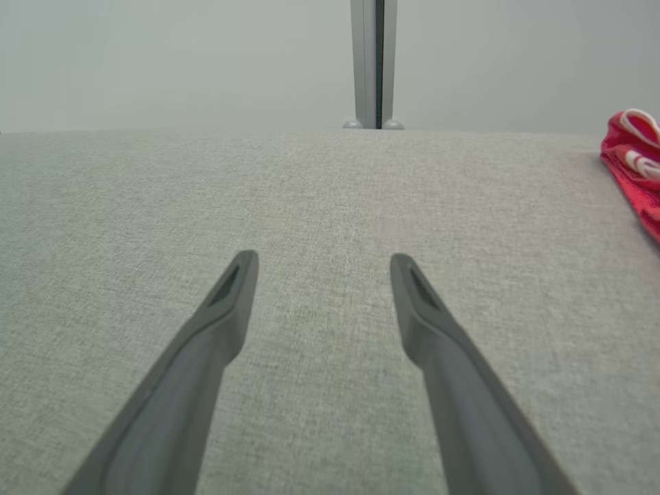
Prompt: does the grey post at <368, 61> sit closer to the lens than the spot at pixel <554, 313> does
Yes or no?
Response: no

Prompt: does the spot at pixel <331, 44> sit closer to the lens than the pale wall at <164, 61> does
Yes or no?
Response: yes

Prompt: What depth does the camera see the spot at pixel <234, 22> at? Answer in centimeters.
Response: 52.6 cm

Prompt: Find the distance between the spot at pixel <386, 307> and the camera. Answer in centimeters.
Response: 15.2 cm

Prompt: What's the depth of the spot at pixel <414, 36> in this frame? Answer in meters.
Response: 0.485 m

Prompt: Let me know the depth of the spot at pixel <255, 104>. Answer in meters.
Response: 0.616 m

